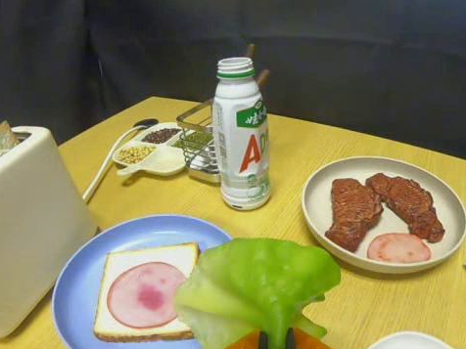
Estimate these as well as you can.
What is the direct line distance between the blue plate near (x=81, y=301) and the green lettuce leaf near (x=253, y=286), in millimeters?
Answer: 242 mm
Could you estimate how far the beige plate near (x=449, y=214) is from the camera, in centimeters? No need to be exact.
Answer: 36 cm
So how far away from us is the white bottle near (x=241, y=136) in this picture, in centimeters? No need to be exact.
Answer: 34 cm
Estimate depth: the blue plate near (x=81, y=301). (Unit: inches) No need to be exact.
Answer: 11 in
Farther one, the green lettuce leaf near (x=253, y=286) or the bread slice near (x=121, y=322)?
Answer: The bread slice
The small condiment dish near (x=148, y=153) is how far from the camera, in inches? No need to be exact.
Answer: 20 in
